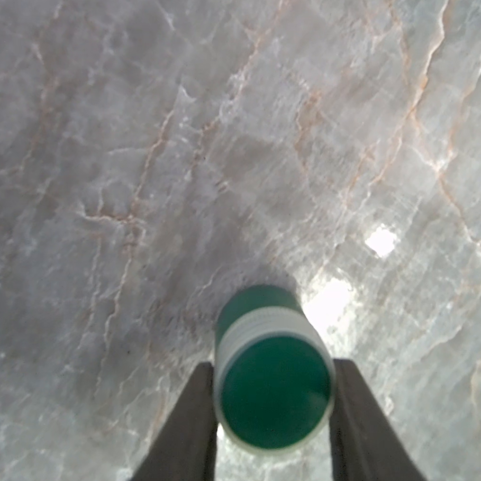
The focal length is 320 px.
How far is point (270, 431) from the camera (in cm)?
7.9
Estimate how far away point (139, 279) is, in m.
0.106
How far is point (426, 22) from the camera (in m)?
0.114
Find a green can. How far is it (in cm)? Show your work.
Pixel: (274, 377)
Endpoints: (214, 369), (333, 369)
Size in the image = 333 - 214 = 119 px
Actual size ≈ 3.0 cm
Depth = focal length * actual size / size in the image = 320 * 3.0 / 119 = 8.1 cm
